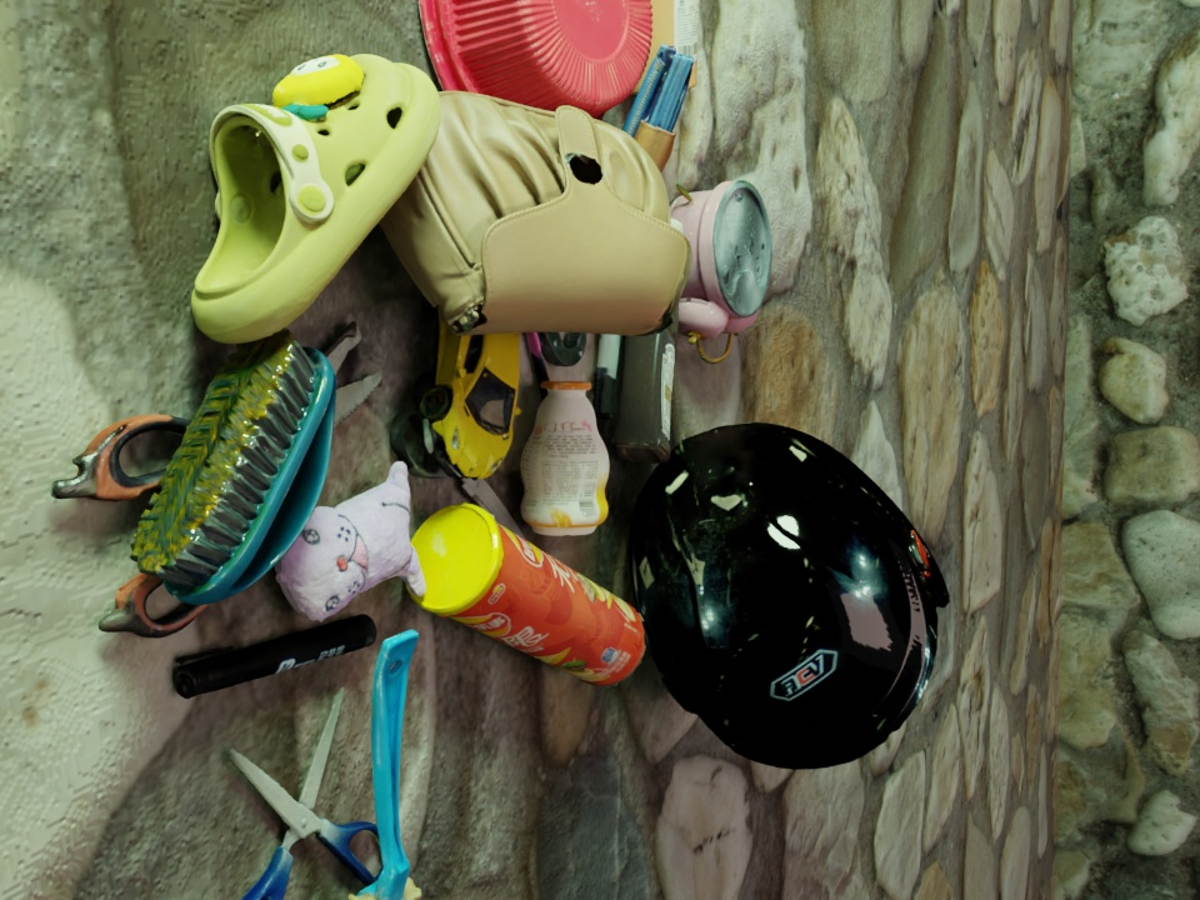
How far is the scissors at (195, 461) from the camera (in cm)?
60.0
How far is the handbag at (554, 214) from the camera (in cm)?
70.0
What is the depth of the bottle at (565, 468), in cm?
81.5
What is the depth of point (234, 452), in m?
0.539
